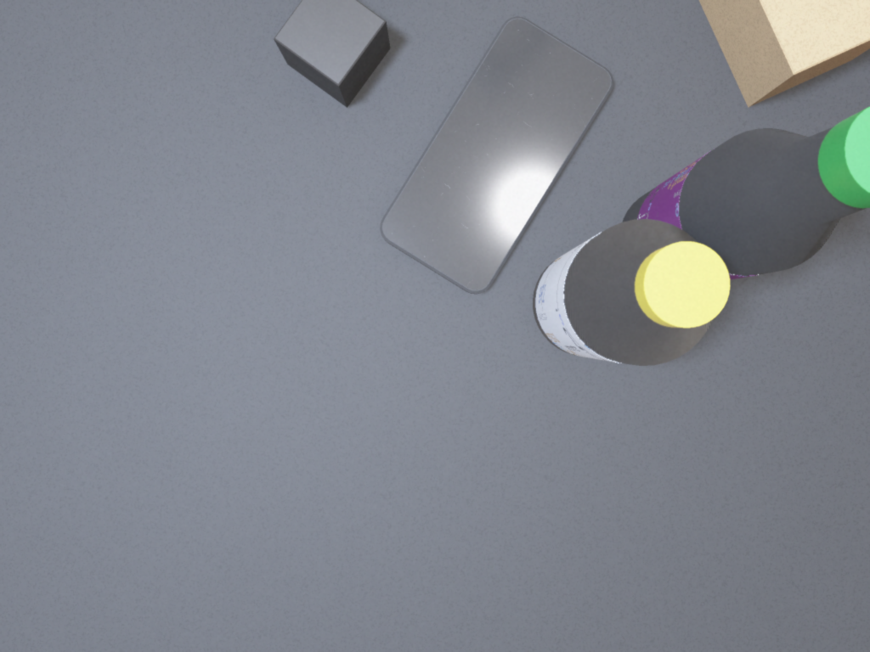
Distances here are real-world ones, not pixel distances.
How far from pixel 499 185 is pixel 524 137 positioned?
0.03 metres

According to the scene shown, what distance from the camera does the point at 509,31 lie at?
1.530ft

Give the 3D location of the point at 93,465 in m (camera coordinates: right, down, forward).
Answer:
(-0.200, 0.082, 0.473)

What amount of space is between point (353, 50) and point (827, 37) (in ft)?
0.80

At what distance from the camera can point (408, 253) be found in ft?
1.53

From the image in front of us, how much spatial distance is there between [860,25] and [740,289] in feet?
0.49

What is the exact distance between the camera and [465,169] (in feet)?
1.53

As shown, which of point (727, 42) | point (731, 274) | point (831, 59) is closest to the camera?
point (731, 274)

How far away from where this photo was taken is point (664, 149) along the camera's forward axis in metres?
0.47

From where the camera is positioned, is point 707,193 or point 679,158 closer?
point 707,193

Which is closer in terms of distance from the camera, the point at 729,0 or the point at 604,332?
the point at 604,332

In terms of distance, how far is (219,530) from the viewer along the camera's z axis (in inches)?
18.60

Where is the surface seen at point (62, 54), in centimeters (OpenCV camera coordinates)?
(-21.9, -15.9, 47.4)

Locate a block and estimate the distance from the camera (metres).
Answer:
[334,45], 0.431 metres

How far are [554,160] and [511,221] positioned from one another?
0.04 metres

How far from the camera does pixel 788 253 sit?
0.32 metres

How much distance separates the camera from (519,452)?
1.551ft

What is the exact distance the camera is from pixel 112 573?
1.550 ft
